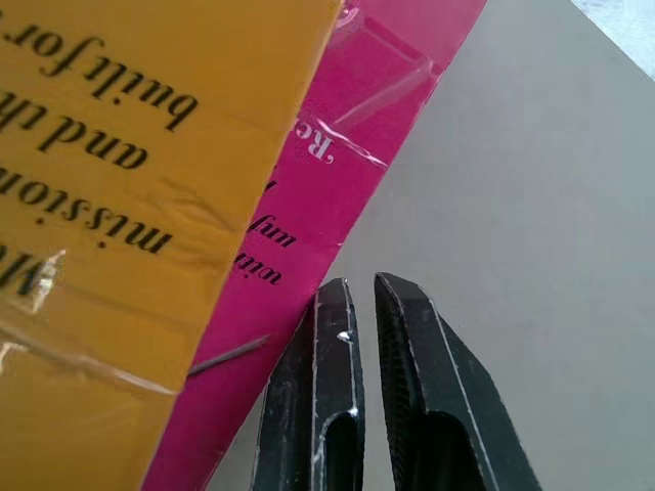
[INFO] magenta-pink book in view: yes
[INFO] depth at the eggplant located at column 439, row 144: not in the image
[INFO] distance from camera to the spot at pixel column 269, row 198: 0.09 m
